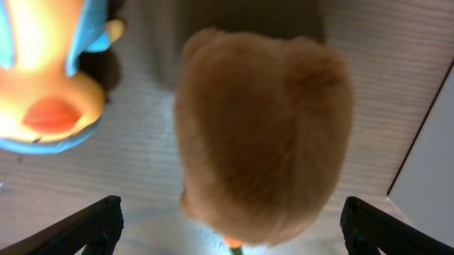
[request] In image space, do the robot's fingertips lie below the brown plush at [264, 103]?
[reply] Yes.
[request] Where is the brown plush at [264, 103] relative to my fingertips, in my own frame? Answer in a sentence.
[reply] To touch the brown plush, the robot must shift its gripper 1.2 cm to the right, 4.8 cm up and 0.4 cm back.
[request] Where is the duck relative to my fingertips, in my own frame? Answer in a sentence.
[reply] To touch the duck, the robot must shift its gripper 7.9 cm to the left, 3.8 cm up and 2.8 cm forward.
